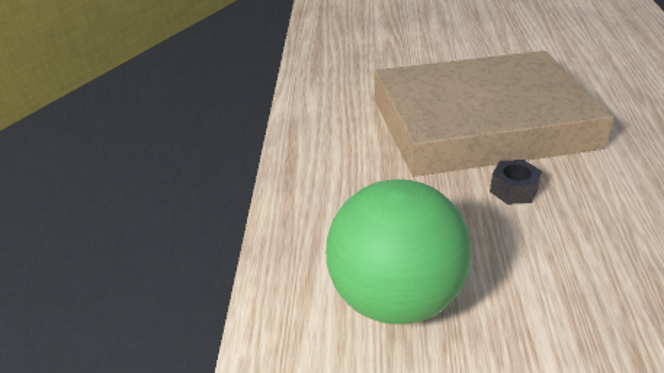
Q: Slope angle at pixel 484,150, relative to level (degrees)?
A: 90°.
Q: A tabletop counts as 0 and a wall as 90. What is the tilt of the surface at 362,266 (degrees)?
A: 64°.
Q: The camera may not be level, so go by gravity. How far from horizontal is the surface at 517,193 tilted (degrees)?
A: 89°.
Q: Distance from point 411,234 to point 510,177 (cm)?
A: 15 cm.
